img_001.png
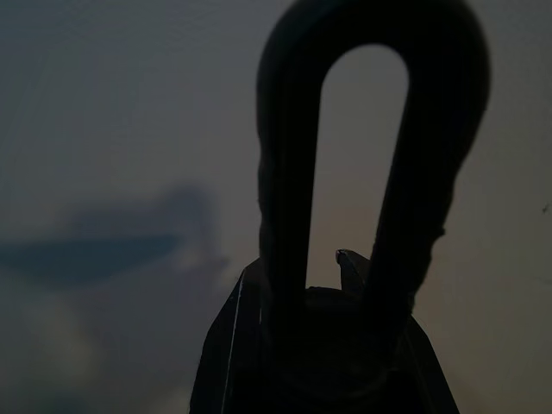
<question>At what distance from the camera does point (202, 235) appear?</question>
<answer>The depth is 19.3 cm.</answer>
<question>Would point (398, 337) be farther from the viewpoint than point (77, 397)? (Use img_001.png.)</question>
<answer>no</answer>
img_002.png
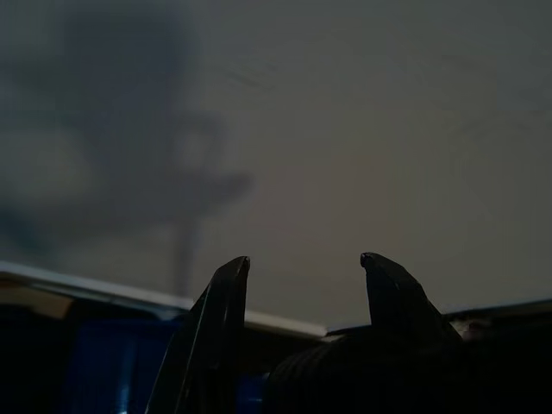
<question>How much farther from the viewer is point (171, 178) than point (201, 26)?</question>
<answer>Depth difference is 10.2 cm.</answer>
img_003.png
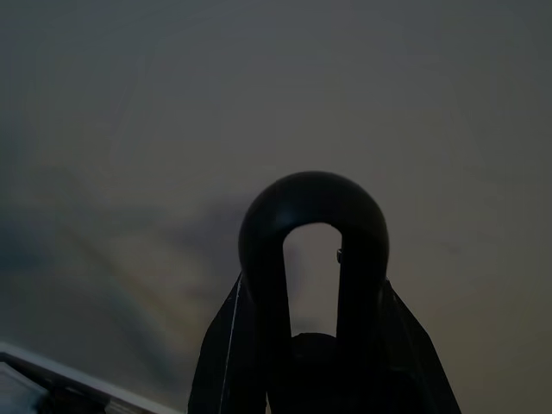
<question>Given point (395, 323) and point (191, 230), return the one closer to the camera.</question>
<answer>The nearer one is point (395, 323).</answer>
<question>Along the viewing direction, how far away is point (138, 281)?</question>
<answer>Approximately 36.6 cm.</answer>
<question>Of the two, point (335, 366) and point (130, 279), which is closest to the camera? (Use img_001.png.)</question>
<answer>It looks like point (335, 366) is nearer.</answer>
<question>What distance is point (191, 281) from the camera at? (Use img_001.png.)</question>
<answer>About 20.7 cm.</answer>
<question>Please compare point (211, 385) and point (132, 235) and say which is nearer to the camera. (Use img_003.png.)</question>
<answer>The closer one is point (211, 385).</answer>
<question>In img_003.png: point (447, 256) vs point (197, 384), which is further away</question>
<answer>The farther one is point (447, 256).</answer>
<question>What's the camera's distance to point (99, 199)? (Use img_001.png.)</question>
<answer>Its depth is about 18.5 cm.</answer>
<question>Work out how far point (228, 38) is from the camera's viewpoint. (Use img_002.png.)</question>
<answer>Its depth is about 16.3 cm.</answer>
